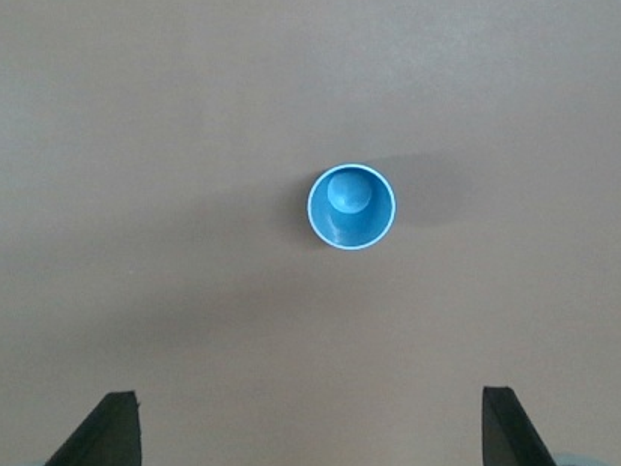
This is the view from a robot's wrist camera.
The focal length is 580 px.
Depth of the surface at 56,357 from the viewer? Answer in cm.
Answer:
68.3 cm.
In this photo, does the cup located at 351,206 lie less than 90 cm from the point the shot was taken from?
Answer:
Yes.
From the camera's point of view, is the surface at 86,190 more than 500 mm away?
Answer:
Yes.
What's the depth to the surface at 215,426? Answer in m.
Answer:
0.688 m.
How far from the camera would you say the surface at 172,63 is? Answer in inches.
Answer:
23.7 in.
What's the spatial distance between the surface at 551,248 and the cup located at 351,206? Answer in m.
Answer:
0.222 m.
